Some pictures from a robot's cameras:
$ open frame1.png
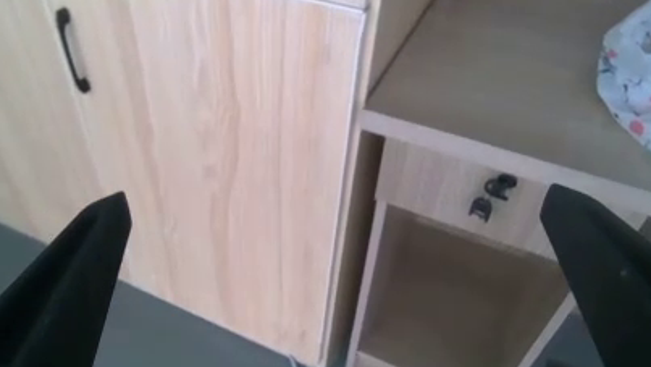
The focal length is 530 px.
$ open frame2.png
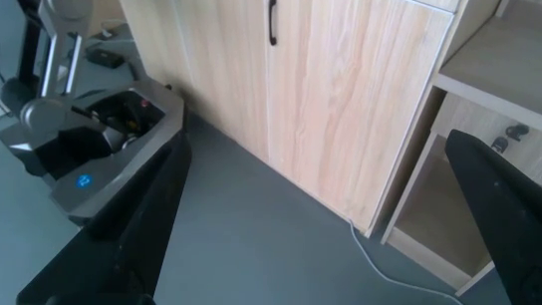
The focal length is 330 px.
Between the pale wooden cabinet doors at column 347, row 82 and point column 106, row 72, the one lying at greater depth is point column 106, row 72.
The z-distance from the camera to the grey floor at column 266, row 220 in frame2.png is 1.130m.
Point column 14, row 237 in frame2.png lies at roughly 1.124m from the camera.
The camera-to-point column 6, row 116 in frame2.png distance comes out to 1.445m.
